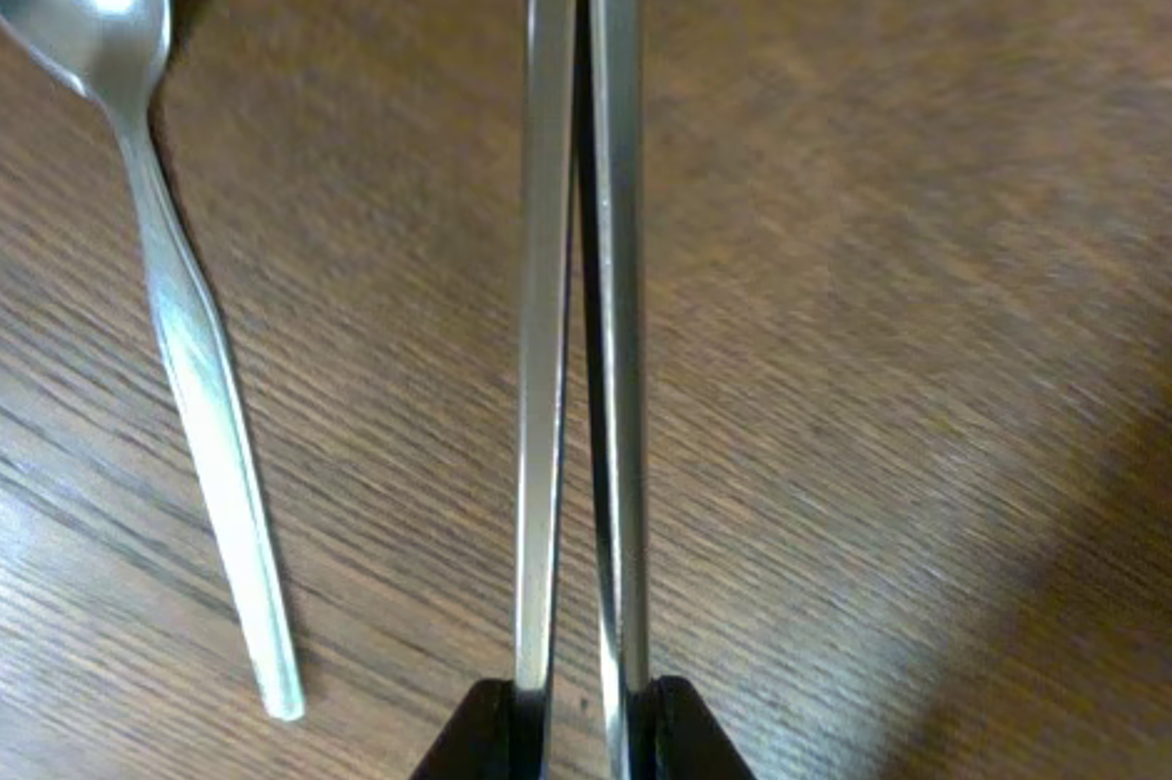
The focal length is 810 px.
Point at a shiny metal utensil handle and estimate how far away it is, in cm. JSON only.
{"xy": [180, 297], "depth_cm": 12.6}
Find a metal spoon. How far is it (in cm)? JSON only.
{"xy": [93, 31], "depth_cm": 11.7}
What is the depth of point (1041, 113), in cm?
11.4
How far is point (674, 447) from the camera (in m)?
0.128
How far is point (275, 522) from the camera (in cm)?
13.4
